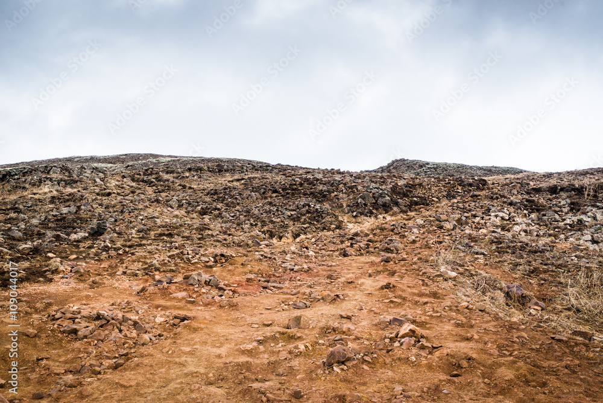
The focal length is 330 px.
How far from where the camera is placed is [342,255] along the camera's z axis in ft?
25.8

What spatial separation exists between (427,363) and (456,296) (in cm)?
212

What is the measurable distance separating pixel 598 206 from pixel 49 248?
13.6m

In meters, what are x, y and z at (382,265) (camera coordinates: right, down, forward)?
(1.72, 1.36, 7.01)

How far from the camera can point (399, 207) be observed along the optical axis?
436 inches

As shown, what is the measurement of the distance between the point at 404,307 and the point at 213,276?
332cm

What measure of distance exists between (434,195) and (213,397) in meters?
11.2

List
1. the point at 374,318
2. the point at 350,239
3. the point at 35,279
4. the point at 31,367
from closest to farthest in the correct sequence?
the point at 31,367, the point at 374,318, the point at 35,279, the point at 350,239

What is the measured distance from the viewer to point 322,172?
15.0 meters

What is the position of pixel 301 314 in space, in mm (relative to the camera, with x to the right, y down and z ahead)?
(4, 1555, 4535)

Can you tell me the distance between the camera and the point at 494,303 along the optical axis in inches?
182

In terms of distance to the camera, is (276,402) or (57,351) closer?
(276,402)

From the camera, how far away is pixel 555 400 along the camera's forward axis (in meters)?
2.53

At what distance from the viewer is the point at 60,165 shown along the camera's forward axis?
12.9 meters

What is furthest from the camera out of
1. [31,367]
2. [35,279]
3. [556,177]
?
[556,177]

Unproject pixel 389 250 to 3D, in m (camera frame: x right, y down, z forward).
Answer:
(2.11, 1.18, 7.90)

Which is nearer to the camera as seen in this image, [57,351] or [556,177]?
[57,351]

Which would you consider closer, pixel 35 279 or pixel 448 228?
pixel 35 279

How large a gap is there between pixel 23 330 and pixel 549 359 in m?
5.57

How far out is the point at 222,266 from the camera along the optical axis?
682 centimetres

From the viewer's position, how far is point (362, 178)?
13398mm

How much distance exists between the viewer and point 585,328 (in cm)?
372

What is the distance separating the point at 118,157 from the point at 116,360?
2571cm
